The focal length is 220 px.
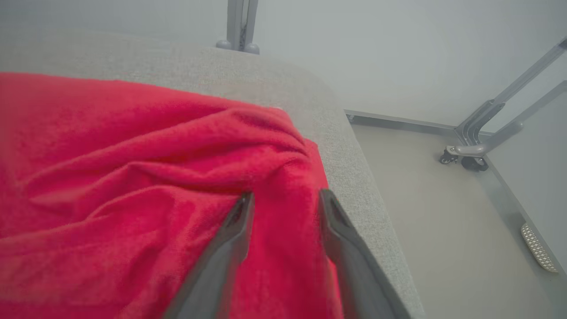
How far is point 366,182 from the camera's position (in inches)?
8.51

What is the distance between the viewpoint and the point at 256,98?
0.261 meters

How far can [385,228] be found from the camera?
0.187m

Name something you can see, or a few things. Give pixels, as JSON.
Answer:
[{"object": "castor", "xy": [469, 162]}, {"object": "garment", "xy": [133, 177]}]
